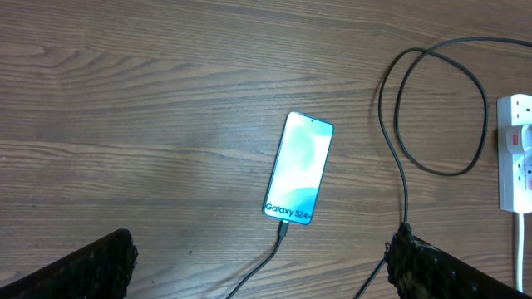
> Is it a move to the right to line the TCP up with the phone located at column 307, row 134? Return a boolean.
True
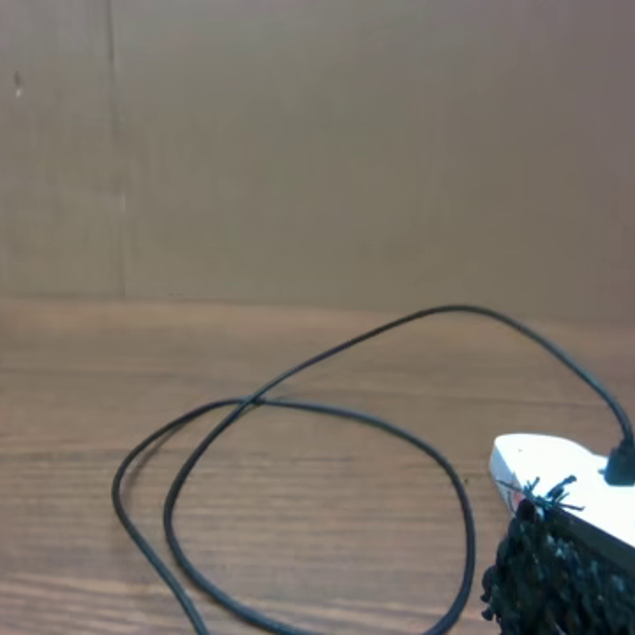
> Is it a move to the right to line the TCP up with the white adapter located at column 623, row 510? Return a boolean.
True
